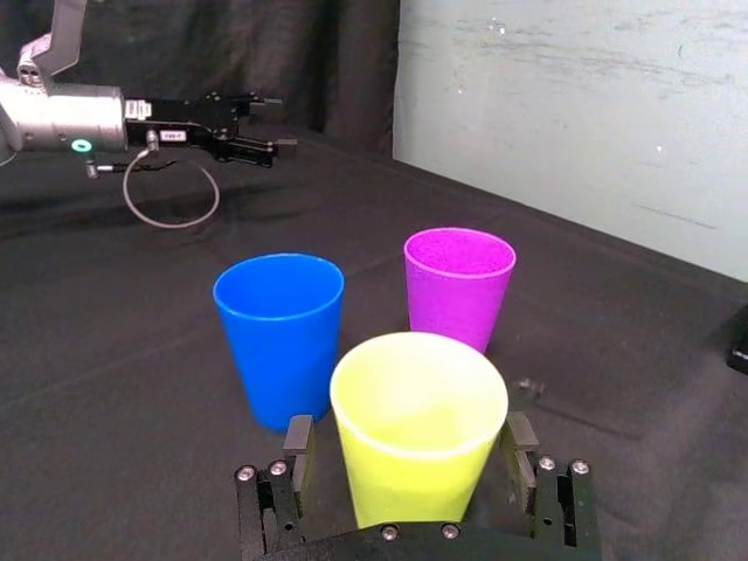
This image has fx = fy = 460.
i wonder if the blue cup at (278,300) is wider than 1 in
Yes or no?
Yes.
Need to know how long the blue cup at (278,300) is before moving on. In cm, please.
9.3 cm.
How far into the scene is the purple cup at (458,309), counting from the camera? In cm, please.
25.1 cm.
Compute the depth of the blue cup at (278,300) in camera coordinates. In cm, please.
26.3 cm.
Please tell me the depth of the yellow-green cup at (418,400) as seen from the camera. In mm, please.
198 mm.
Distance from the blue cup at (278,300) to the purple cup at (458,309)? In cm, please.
10.1 cm.
